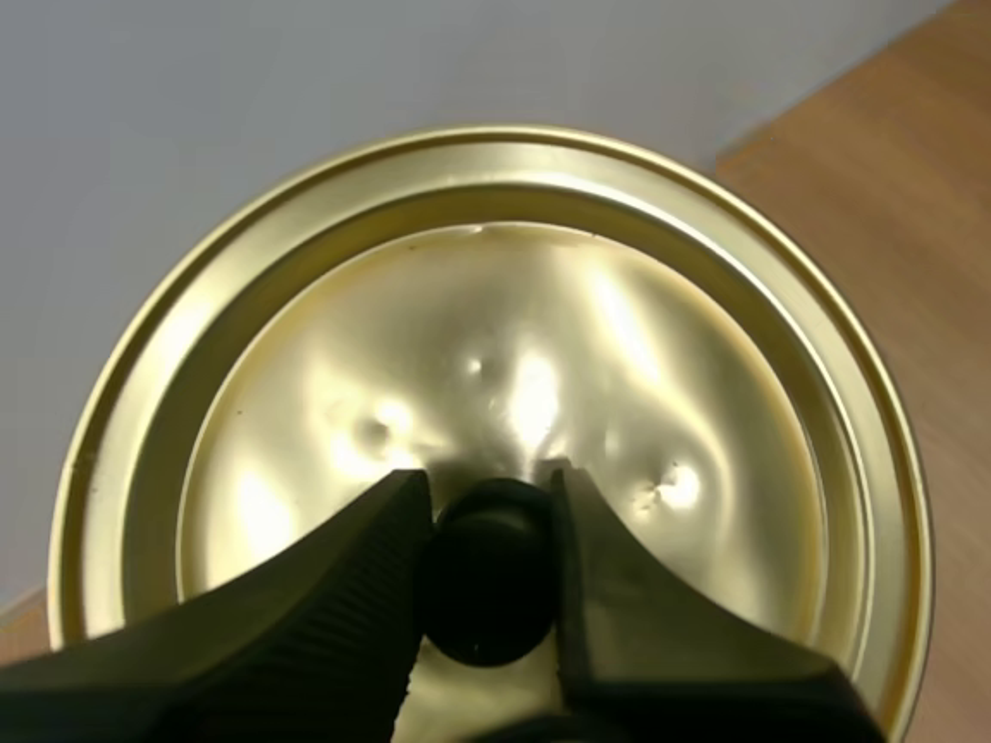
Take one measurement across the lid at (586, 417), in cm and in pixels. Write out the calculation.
Physical size: about 16.6 cm
Opposite edges: (108, 365), (916, 454)
Apparent size = sqrt((916 - 108)^2 + (454 - 365)^2) = 813 px
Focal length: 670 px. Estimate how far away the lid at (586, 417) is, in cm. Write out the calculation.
Depth = focal length * physical size / apparent size = 670 * 16.6 / 813 = 13.7 cm
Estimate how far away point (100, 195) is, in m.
0.293
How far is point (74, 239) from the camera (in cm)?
30.1
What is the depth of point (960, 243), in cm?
49.2
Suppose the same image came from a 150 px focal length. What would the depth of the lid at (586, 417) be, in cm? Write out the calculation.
Depth = focal length * physical size / apparent size = 150 * 16.6 / 813 = 3.1 cm
